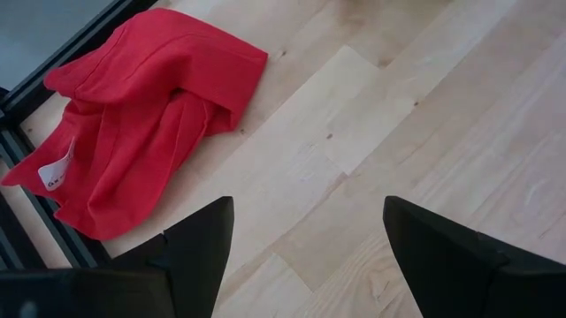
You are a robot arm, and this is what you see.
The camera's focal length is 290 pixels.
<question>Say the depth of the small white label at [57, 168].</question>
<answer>26.0 centimeters</answer>
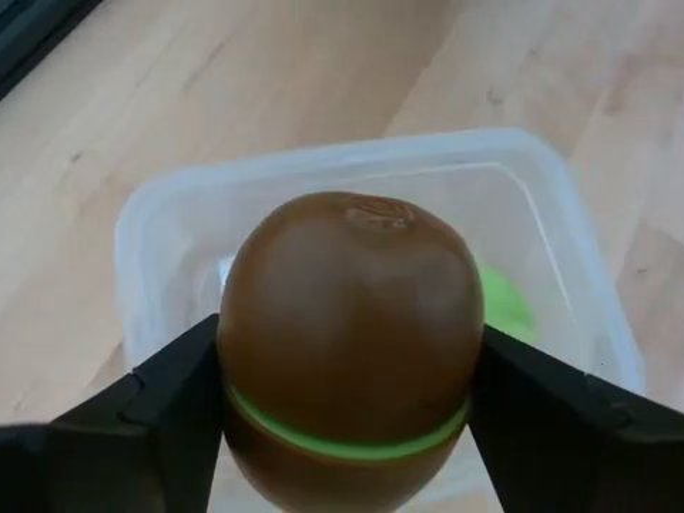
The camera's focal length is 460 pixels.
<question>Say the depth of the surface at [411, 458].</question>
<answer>8.1 centimeters</answer>
